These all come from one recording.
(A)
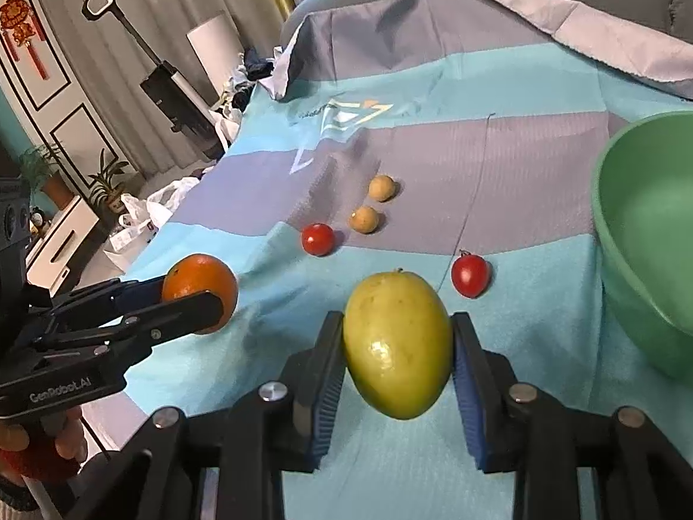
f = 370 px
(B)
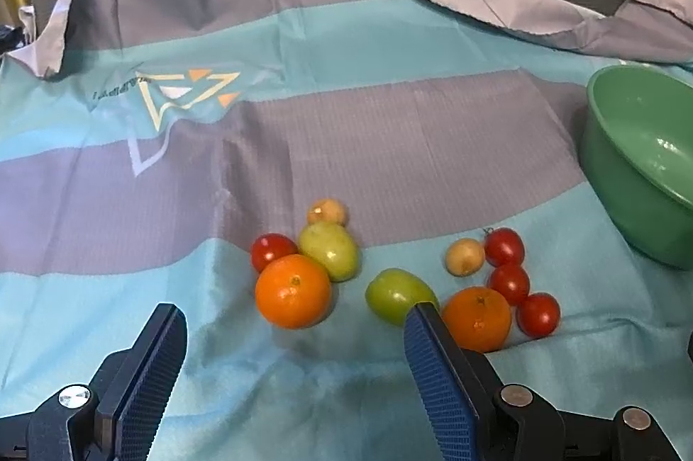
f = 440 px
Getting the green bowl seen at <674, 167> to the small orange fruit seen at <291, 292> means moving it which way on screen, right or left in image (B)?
Left
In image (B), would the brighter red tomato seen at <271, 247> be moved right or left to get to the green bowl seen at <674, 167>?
Right
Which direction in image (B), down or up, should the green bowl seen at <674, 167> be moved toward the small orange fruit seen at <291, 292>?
Down
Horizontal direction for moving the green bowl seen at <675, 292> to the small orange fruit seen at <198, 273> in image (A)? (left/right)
Left
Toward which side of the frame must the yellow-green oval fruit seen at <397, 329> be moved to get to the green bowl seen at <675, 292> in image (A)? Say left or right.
Right
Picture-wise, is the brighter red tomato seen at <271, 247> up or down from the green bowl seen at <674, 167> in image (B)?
Down
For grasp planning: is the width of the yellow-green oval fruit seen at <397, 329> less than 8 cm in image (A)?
Yep
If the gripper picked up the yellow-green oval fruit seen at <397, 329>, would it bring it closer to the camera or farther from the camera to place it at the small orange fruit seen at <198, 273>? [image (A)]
Farther
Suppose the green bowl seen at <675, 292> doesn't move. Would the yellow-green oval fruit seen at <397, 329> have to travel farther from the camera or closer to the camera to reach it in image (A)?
Farther
